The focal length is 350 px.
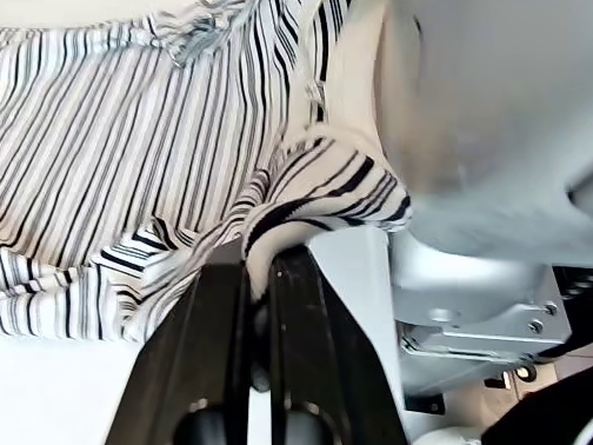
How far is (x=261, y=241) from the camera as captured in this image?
0.076 meters

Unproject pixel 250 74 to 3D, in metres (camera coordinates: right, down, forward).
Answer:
(-0.037, -0.118, 0.285)

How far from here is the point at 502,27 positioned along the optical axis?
135mm

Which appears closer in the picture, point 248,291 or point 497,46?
point 248,291

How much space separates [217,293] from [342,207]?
33 millimetres

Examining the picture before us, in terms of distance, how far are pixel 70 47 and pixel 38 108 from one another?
0.069 m

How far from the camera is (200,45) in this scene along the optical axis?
29.6 cm

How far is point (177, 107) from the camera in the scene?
0.271m

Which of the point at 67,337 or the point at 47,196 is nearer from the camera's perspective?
the point at 67,337

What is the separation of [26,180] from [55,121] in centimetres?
5.6

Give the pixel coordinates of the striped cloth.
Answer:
[305, 181]

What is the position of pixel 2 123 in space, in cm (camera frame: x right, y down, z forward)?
(-23.4, -8.0, 27.2)

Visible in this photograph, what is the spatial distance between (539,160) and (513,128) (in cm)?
1.5

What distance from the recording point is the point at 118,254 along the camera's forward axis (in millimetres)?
180

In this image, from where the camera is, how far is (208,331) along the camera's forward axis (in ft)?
0.197

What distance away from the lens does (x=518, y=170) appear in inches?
5.73

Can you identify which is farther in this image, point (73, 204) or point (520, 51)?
point (73, 204)

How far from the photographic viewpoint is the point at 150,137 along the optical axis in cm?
25.8
